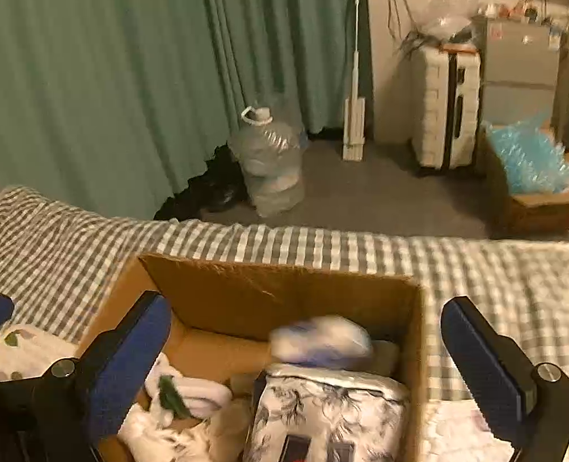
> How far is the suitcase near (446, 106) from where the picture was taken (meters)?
Estimated at 1.348 meters.
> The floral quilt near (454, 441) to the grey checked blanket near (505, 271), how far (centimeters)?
Straight line: 19.2 centimeters.
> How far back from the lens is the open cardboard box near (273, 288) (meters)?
About 0.250 meters.
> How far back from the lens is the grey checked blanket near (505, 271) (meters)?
It's 0.319 meters away.
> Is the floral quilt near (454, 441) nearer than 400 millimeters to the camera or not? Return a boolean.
true
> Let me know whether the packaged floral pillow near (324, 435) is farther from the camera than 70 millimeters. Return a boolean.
true
